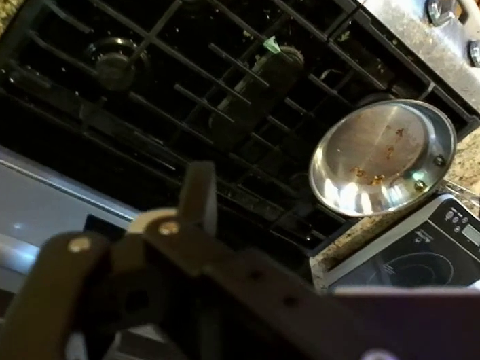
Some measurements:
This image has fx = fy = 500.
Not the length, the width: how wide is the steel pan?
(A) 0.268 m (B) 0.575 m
(A) 0.268 m
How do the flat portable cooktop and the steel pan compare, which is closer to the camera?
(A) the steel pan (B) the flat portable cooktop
(A) the steel pan
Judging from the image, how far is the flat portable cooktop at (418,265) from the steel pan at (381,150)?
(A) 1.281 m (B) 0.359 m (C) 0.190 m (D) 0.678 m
(B) 0.359 m
